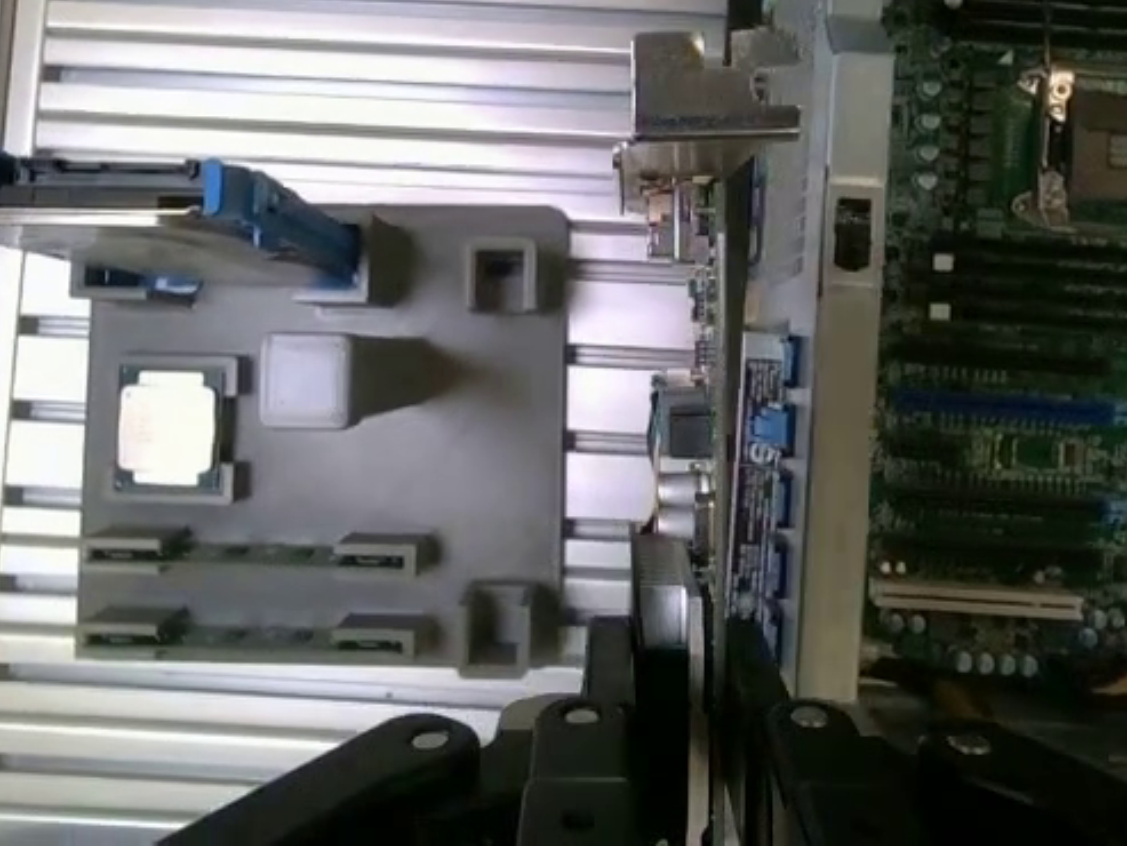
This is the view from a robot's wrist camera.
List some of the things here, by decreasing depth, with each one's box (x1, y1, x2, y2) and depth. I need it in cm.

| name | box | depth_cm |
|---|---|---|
| gray plastic tray | [78, 208, 569, 675] | 40.8 |
| white plastic cube | [258, 334, 357, 430] | 27.0 |

